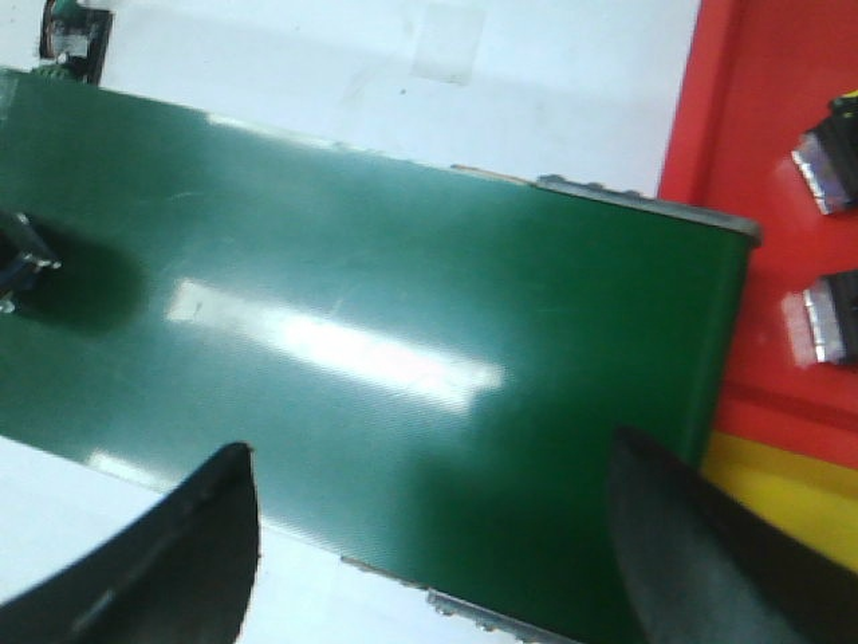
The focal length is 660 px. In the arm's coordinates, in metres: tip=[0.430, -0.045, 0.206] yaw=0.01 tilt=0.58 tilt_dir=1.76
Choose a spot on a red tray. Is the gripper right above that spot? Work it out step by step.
Red tray: at (770, 61)
Where the gripper would land: (478, 466)
Error right in the picture ≈ 0.138 m
Error up in the picture ≈ 0.179 m
Picture right, in the arm's axes = (cos(yaw), sin(yaw)) = (cos(0.01), sin(0.01)) = (1.000, 0.010)
Picture up, in the arm's axes = (-sin(yaw), cos(yaw)) = (-0.010, 1.000)
Move = error right × picture right + error up × picture up = 0.138 × (1.000, 0.010) + 0.179 × (-0.010, 1.000) = (0.136, 0.180) m
Goal = tip + move = (0.430, -0.045) + (0.136, 0.180) = (0.566, 0.135) m
Distance to move = √(0.136² + 0.180²) = 0.226 m
Lined up (within 0.02 m)? 0.226 ≥ 0.02, so no
